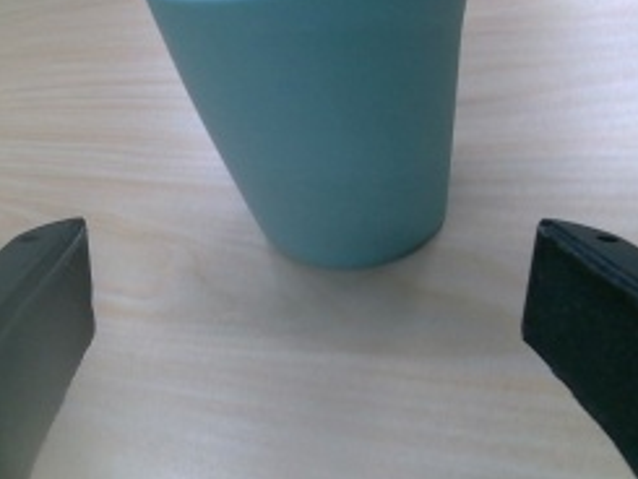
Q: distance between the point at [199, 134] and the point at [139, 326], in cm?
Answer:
11.0 cm
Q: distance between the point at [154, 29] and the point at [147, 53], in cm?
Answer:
3.3 cm
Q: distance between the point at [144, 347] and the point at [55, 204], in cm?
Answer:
10.6 cm
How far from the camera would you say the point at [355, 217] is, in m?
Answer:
0.178 m
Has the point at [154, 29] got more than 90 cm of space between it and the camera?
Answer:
no
